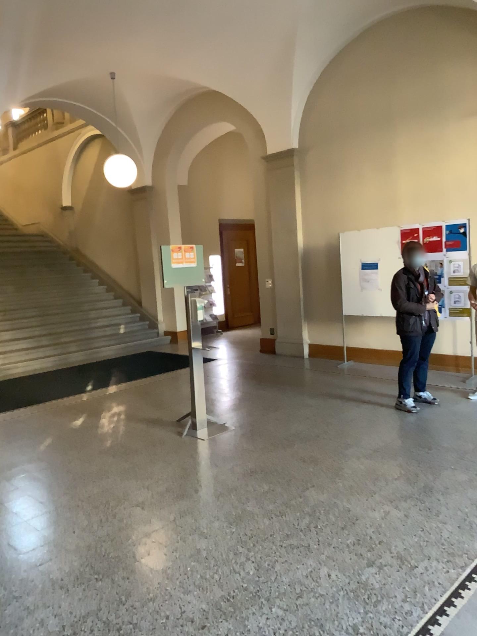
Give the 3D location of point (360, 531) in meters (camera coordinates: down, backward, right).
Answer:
(1.28, -3.07, 0.71)

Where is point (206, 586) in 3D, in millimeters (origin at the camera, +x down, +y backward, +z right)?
(1373, -2648, -156)

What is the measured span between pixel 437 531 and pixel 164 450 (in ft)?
7.82

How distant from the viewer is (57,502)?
3703mm

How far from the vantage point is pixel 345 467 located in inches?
158

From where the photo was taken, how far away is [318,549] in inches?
115

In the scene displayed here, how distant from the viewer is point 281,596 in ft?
8.33

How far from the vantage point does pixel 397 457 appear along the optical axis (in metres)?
4.12

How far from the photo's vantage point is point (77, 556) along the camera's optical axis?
9.79 ft

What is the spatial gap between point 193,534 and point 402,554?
1186 mm

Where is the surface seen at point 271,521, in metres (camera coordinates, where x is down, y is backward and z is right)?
(1.29, -3.25, 0.20)

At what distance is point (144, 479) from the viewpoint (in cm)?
400

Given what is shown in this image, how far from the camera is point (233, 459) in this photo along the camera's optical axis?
428cm

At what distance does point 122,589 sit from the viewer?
8.75 feet
